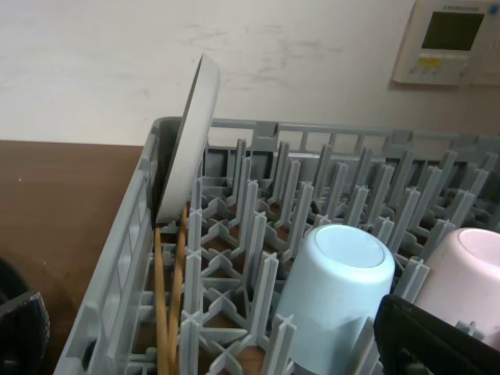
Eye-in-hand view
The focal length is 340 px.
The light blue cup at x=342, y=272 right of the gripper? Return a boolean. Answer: true
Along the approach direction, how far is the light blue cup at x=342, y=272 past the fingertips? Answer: 9.2 centimeters
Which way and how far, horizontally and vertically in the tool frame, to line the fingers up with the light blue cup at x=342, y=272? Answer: 8.1 centimeters right / 6.0 centimeters down
